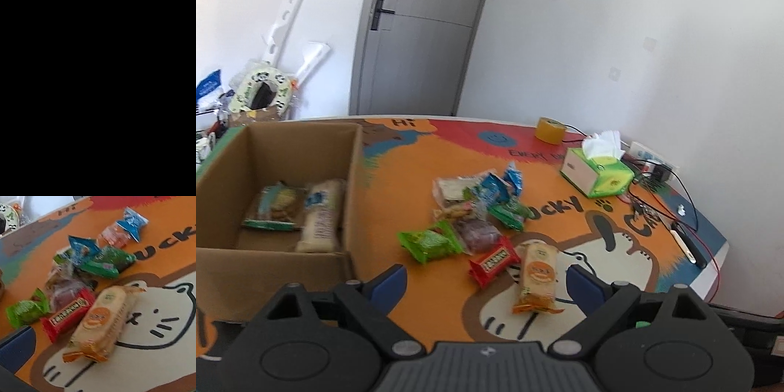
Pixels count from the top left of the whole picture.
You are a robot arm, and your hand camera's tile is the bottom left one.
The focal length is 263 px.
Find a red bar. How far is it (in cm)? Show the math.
Position in the image: (68, 314)
Endpoints: (45, 332), (95, 295)
Size in pixels = sqrt((95 - 45)^2 + (332 - 295)^2) = 62 px
Physical size: about 6.9 cm
Depth = focal length * physical size / size in pixels = 263 * 6.9 / 62 = 29.3 cm
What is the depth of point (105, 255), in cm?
31.9
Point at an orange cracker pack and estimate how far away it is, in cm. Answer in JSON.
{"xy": [104, 321], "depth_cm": 23.6}
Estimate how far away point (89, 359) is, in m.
0.237
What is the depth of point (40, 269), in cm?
42.2
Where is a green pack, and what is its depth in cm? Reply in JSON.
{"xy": [27, 308], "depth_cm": 30.1}
